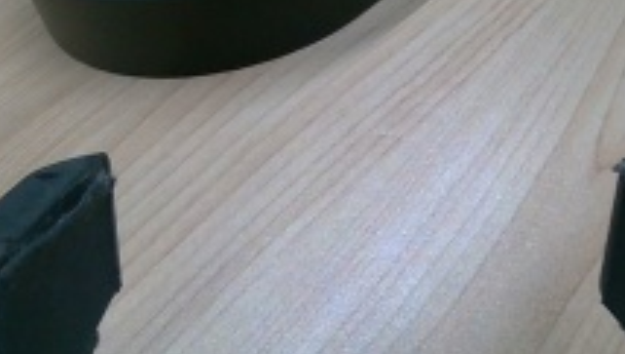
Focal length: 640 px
From the viewpoint of this photo, the point at column 45, row 133 is 7.9in away.
Comparing how far the point at column 424, row 212 and the point at column 54, row 153 are from the camera, the farther is the point at column 54, row 153.
The camera is separated from the point at column 214, row 282 by 6.1in.
From the lens, the point at column 18, row 51 is about 9.3in away.
Taking depth into account, the point at column 54, row 153 and the point at column 45, row 133 are 0.5in apart.
In camera coordinates, the point at column 94, row 71 has a depth of 8.6in.
The point at column 94, row 71 and the point at column 424, row 212 are 5.0in apart.
